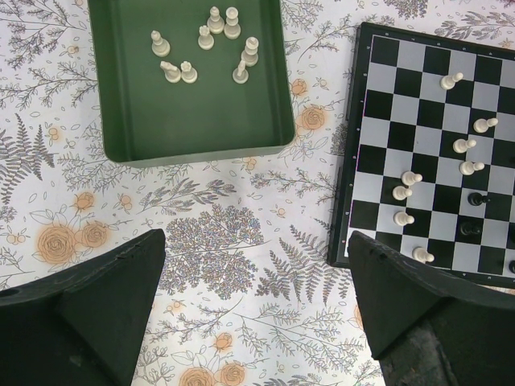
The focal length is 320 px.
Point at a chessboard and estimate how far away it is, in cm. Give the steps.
Pixel: (406, 121)
Edges: (424, 248), (449, 39)
Apparent span = sqrt((449 - 424)**2 + (248 - 39)**2) = 210 px
Physical span ~ 24.7 cm
Distance = focal length * physical span / apparent span = 320 * 24.7 / 210 = 37.6 cm
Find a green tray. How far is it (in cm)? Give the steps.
Pixel: (158, 122)
Edges: (99, 85), (284, 66)
Apparent span = sqrt((284 - 99)**2 + (85 - 66)**2) = 186 px
Physical span ~ 18.8 cm
Distance = focal length * physical span / apparent span = 320 * 18.8 / 186 = 32.3 cm
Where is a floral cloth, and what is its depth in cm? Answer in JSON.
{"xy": [253, 310], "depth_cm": 35.8}
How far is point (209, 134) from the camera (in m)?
0.36
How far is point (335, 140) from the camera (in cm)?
36.8
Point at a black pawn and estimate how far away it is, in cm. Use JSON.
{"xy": [476, 199], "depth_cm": 35.7}
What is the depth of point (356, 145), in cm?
35.3
